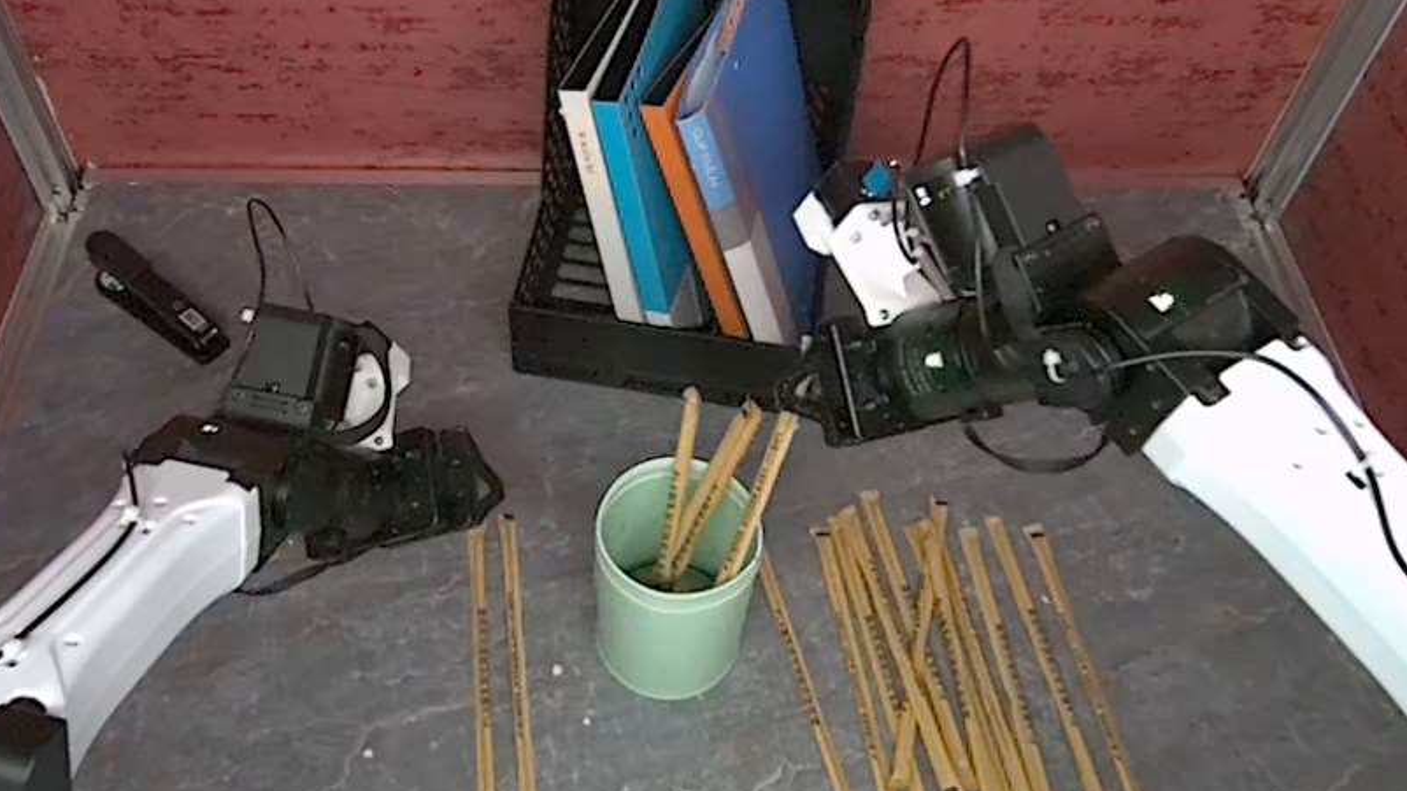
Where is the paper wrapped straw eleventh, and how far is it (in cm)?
(951, 788), 85.0 cm
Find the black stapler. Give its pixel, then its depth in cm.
(121, 270), 111.0 cm
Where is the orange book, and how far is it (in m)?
(662, 118), 0.867 m
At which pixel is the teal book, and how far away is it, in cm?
(644, 163), 89.6 cm
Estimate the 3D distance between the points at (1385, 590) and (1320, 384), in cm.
7.9
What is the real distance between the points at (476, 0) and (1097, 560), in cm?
68.6
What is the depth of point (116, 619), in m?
0.519
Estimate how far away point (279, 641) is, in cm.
93.3
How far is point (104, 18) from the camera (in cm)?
112.2
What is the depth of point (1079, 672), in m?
0.921
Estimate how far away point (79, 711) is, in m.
0.486
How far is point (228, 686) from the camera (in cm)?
91.6
